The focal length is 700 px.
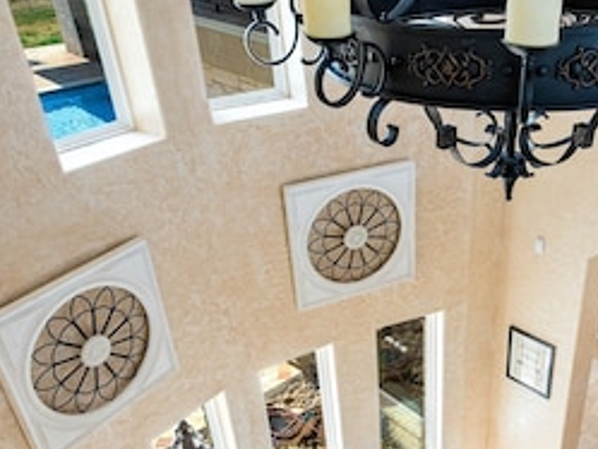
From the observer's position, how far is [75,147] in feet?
11.7

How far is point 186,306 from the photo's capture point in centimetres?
393

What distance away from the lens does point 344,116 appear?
13.4ft

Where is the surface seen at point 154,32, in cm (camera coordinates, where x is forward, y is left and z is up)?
(346, 62, 85)

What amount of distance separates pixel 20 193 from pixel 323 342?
2162 millimetres

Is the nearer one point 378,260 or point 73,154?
point 73,154

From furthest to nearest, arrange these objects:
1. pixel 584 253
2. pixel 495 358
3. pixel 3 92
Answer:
1. pixel 495 358
2. pixel 584 253
3. pixel 3 92

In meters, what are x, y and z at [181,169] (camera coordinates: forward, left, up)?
(3.69, 0.56, 0.25)

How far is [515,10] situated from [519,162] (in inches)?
16.8

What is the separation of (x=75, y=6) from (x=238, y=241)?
1.36 metres

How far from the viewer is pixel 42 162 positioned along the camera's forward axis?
3.20 meters

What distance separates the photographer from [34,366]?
130 inches

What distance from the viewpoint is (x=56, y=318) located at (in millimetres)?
3331

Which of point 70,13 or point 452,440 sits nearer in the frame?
point 70,13

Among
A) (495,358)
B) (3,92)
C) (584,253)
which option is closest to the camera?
(3,92)

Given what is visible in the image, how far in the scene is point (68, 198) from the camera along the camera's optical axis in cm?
332

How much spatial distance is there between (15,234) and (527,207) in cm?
318

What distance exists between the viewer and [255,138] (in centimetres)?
392

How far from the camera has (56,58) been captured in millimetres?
3523

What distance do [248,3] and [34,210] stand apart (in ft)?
5.63

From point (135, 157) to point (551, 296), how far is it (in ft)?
9.66

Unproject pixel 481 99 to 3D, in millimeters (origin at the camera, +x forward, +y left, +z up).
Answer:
(1313, -349, 232)

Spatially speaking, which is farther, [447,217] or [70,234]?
[447,217]
